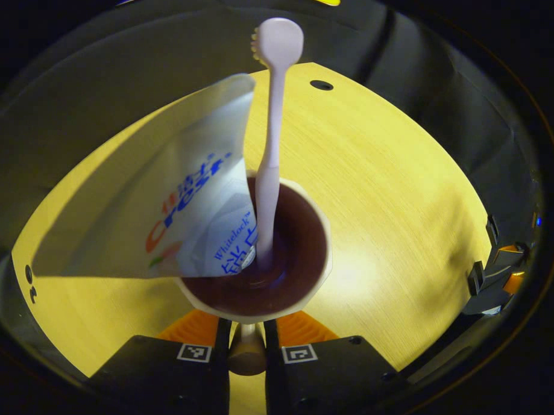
If I'm looking through this camera, how far away is the spot at x=335, y=227 in inches?
Answer:
About 9.2 inches
The spot at x=342, y=103 vs the spot at x=303, y=137: how much deeper into the scene is the first in inches?
Answer:
About 1.9 inches
If I'm looking through this camera, how far away is the spot at x=320, y=158 in inches?
Answer:
About 10.6 inches
Is the spot at x=314, y=310 in excess of 6 inches from the lens? Yes or no?
Answer:
Yes
From this vantage point, how far off is the spot at x=143, y=309 in inches?
Answer:
About 6.7 inches
